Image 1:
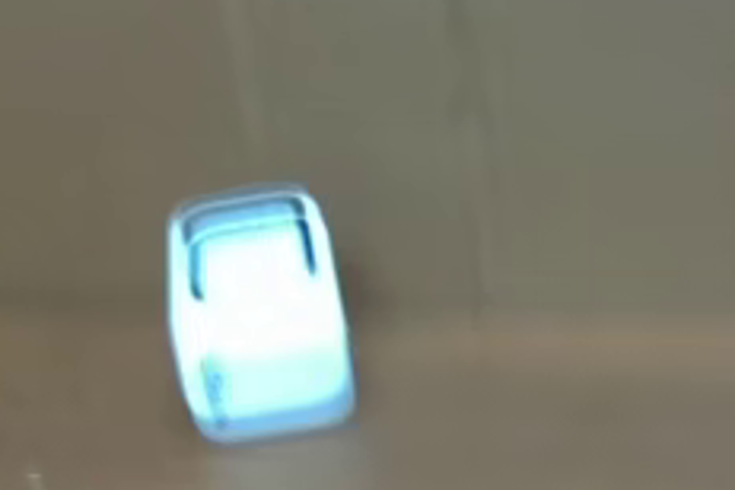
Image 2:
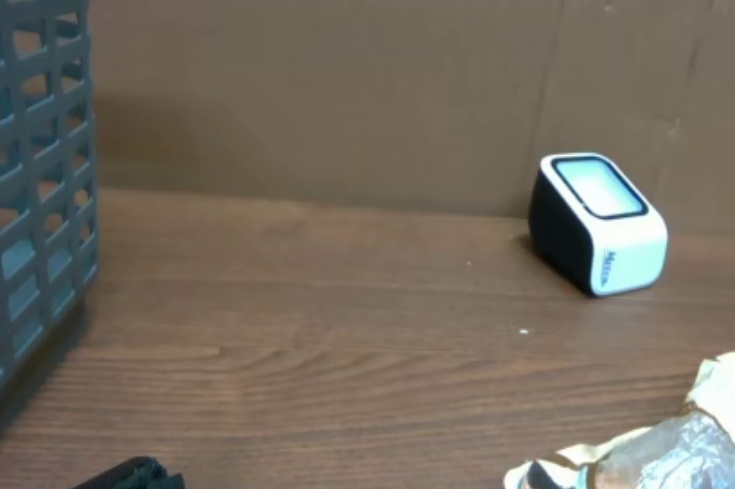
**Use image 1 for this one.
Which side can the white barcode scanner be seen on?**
left

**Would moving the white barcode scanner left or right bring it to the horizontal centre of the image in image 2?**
left

